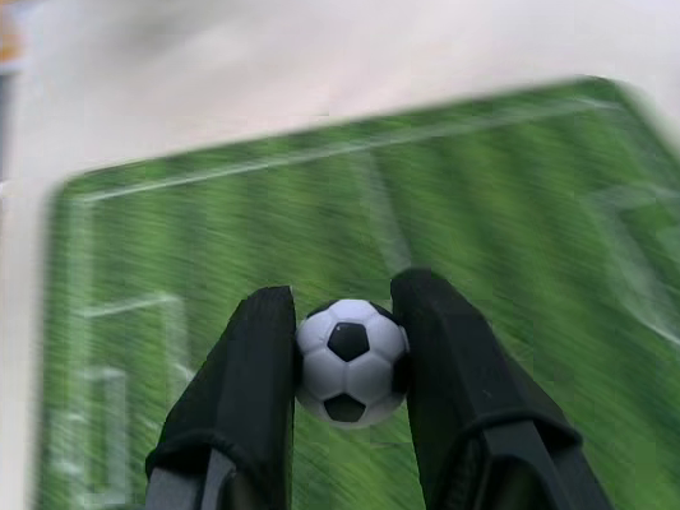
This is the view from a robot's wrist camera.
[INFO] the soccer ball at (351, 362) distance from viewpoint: 8.2 centimetres
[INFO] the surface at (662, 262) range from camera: 17.0 centimetres
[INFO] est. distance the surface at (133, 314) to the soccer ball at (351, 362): 10.4 centimetres
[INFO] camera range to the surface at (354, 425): 8.5 centimetres
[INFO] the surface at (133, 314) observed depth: 16.0 centimetres
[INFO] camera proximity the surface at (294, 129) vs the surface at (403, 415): the surface at (403, 415)
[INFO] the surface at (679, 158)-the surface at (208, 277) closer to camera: the surface at (208, 277)
